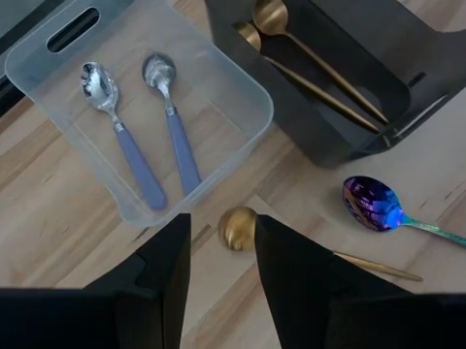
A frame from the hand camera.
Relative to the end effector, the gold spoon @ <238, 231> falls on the right.
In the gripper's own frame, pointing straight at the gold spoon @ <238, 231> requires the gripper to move down.
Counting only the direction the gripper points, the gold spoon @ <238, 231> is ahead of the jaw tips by 152 mm.
